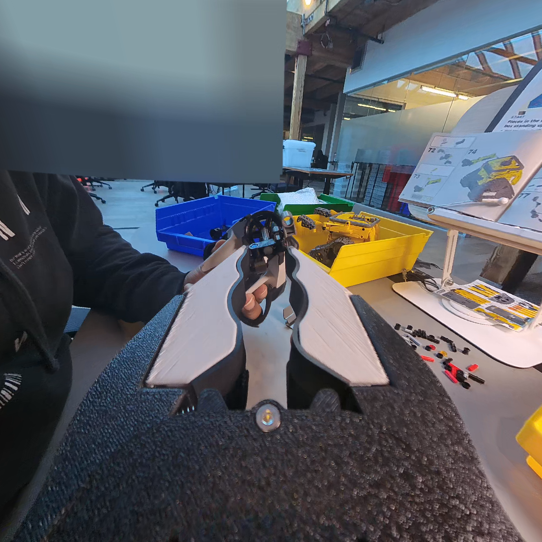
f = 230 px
Q1. How do pixel [374, 41] and pixel [14, 328] compare, which is closer to the camera?
A1. pixel [14, 328]

Q2. How do pixel [39, 216] and pixel [382, 310] compare, which is closer to the camera?
A2. pixel [39, 216]

Q3. How do pixel [465, 90] and pixel [117, 226] compare, which is closer to the camera?
A3. pixel [117, 226]

Q4. What's the distance from my viewpoint to pixel [358, 8]?
A4. 4.0 m

